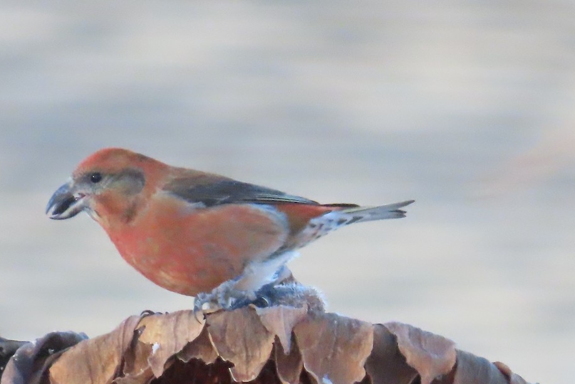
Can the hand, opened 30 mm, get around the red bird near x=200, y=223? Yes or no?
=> No.
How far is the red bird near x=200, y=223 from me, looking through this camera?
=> About 61.7 cm.
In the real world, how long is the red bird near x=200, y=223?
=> About 15.3 cm.
